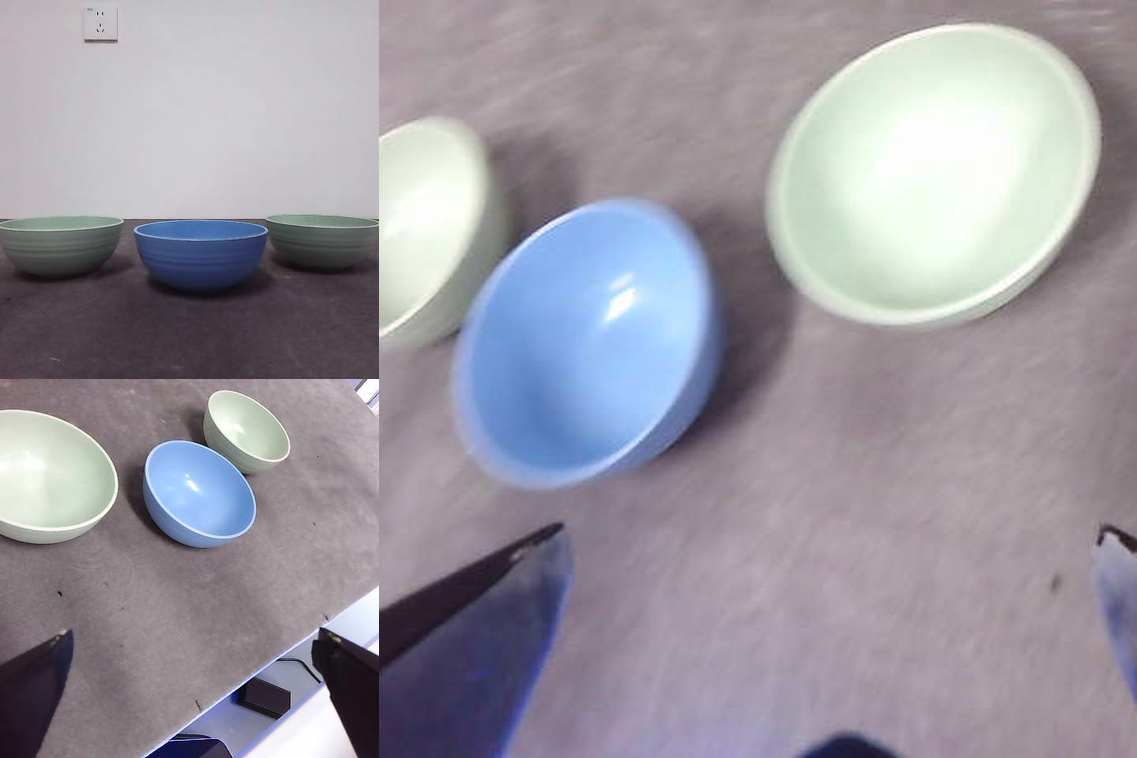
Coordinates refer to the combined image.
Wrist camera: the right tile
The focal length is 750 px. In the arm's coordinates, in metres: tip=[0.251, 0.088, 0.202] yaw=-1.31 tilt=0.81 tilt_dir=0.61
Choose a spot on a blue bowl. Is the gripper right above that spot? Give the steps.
Blue bowl: pixel (584, 342)
Going straight down, the gripper lands at: (988, 632)
Gap right in the picture: about -0.207 m
Gap up in the picture: about 0.152 m
Picture right, in the arm's axes = (cos(yaw), sin(yaw)) = (cos(-1.31), sin(-1.31)) = (0.258, -0.966)
Picture up, in the arm's axes = (-sin(yaw), cos(yaw)) = (0.966, 0.258)
Move = gap right * picture right + gap up * picture up = -0.207 * (0.258, -0.966) + 0.152 * (0.966, 0.258) = (0.093, 0.239) m
Goal = tip + move = (0.251, 0.088) + (0.093, 0.239) = (0.344, 0.327) m
Distance to move = sqrt(0.093^2 + 0.239^2) = 0.256 m
Lined up (within 0.02 m)? 0.256 >= 0.02, so no
